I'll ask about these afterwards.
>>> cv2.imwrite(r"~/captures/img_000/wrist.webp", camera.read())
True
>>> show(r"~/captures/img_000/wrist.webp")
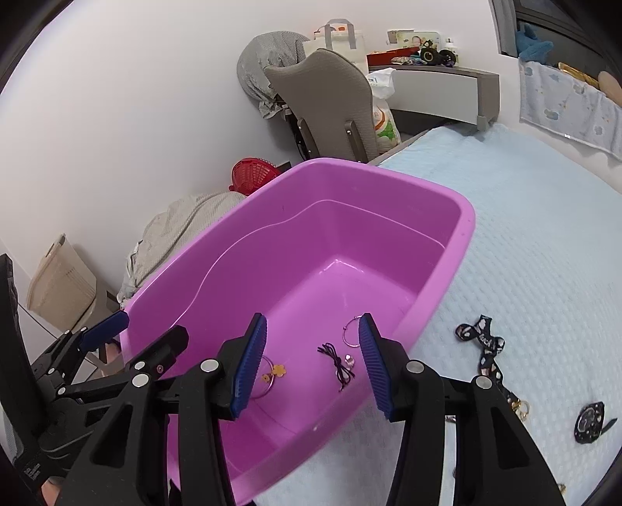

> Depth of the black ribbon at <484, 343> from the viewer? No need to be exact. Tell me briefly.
Approximately 244 millimeters.
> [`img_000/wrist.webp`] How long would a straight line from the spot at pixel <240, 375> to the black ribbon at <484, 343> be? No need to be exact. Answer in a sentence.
It's about 309 millimeters.
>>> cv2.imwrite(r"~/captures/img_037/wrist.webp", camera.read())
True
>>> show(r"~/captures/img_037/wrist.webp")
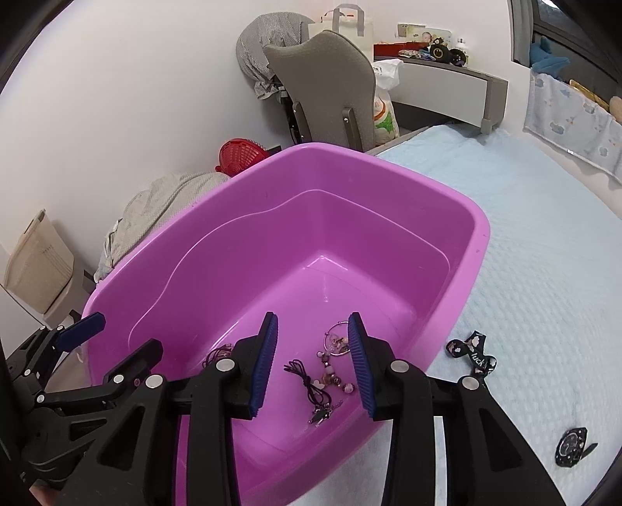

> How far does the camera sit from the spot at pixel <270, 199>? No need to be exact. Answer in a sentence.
It's 291 millimeters away.
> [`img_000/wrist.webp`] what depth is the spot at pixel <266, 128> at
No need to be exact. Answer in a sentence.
It's 1144 millimeters away.
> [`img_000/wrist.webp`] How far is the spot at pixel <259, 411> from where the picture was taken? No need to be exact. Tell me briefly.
290 millimeters, roughly.
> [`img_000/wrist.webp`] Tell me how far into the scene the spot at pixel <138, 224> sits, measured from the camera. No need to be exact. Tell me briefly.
948 millimeters or so.
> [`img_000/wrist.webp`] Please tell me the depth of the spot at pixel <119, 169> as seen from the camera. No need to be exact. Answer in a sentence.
It's roughly 763 millimeters from the lens.
